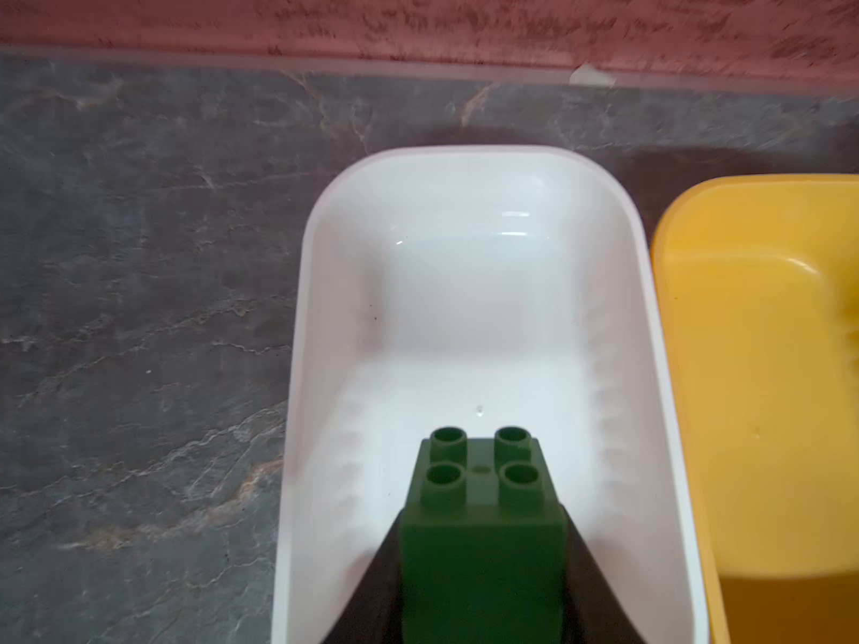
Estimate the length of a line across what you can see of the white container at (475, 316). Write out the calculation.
Actual size ≈ 16.3 cm
Edge pixels: (290, 395), (671, 395)
Apparent size = 671 - 290 = 381 px
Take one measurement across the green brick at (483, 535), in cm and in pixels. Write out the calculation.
Actual size ≈ 3.1 cm
Edge pixels: (399, 535), (566, 535)
Apparent size = 566 - 399 = 167 px
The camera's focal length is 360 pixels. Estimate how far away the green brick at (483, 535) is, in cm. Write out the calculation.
Depth = focal length · actual size / apparent size = 360 · 3.1 / 167 = 6.7 cm
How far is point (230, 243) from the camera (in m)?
0.241
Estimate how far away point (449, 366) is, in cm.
21.9
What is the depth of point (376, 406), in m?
0.213
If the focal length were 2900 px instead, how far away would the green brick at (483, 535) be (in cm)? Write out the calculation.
Depth = focal length · actual size / apparent size = 2900 · 3.1 / 167 = 53.8 cm
